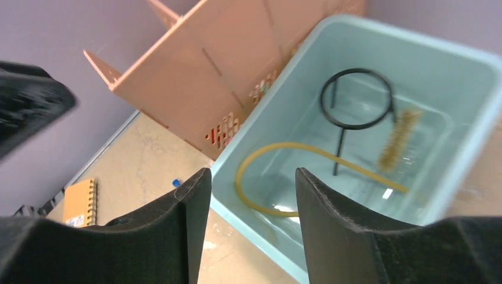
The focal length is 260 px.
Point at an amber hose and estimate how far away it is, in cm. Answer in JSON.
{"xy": [305, 147], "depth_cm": 40.1}
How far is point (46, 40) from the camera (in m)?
0.43
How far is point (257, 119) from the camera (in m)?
0.31
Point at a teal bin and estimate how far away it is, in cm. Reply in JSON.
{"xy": [441, 74], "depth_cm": 29.4}
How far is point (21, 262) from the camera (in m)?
0.03
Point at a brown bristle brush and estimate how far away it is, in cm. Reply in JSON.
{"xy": [391, 155], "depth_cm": 34.0}
